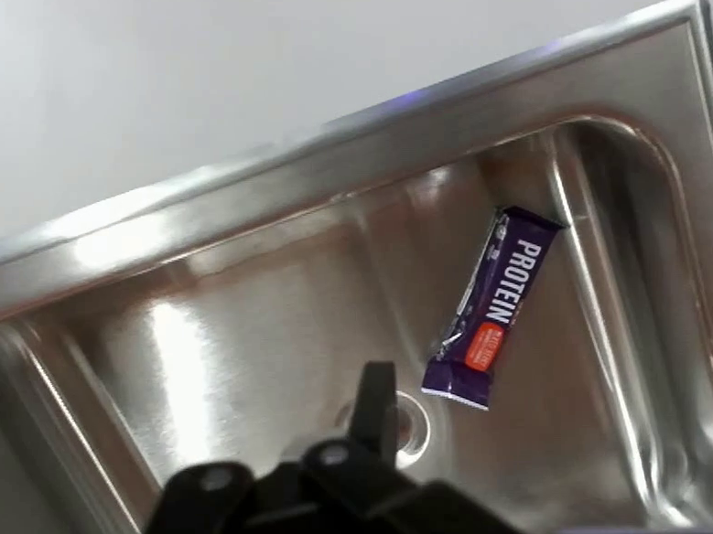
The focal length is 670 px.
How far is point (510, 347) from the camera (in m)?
0.464
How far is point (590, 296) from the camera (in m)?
0.454
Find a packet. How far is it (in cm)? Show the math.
Pixel: (494, 303)
Opposite edges: (452, 398), (529, 212)
Span in the image = √((529 − 452)² + (398 − 212)²) = 201 px
Real span ≈ 13.5 cm
Depth = focal length × real span / span in the image = 670 × 13.5 / 201 = 45.0 cm
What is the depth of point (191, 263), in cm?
42.8
